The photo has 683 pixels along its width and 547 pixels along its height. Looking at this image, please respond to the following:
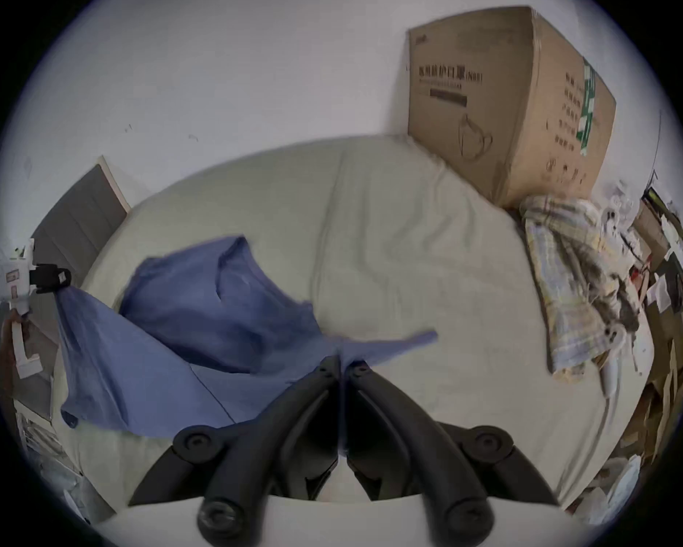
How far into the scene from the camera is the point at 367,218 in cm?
36.2

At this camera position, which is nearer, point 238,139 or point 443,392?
point 443,392

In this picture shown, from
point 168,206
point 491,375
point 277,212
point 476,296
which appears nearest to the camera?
point 491,375

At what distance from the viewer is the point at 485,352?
20.0 cm

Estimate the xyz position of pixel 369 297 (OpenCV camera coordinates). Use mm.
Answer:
(36, 30, 263)

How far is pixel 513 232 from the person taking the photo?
12.71 inches

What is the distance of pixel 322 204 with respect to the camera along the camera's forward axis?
40.2cm

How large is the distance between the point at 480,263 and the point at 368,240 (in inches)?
7.41

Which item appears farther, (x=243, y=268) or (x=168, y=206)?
(x=168, y=206)

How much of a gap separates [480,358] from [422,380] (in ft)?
0.261

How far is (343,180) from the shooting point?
1.527 ft

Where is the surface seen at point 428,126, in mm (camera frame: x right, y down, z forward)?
(313, -527, 579)

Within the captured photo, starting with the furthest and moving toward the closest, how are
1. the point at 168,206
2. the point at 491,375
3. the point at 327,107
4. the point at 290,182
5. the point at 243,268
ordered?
the point at 327,107
the point at 168,206
the point at 290,182
the point at 243,268
the point at 491,375

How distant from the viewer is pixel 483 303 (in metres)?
0.240

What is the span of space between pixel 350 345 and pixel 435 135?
0.720 metres

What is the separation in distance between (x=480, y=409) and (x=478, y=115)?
59.5 centimetres

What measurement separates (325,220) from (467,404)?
0.353 meters

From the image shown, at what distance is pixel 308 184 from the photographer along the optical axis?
46.6 centimetres

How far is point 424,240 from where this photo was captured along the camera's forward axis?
1.050ft

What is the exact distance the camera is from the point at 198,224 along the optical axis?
0.419m

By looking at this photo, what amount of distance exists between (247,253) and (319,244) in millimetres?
125

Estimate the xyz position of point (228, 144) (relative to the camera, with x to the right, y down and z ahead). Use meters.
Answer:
(-0.480, -0.547, 0.686)

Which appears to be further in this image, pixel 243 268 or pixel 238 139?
pixel 238 139
